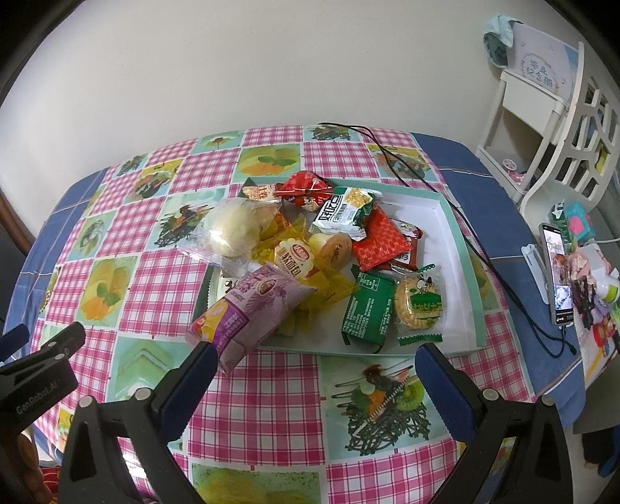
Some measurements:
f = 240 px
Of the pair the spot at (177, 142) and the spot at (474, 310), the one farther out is the spot at (177, 142).
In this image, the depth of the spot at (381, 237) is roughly 24.8 cm.
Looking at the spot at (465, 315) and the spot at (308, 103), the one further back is the spot at (308, 103).
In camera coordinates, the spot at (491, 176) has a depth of 40.9 cm.
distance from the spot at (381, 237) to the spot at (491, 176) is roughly 42.1 cm
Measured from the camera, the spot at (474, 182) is 38.2 cm away.
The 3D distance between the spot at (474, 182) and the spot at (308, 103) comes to 39.6 cm.
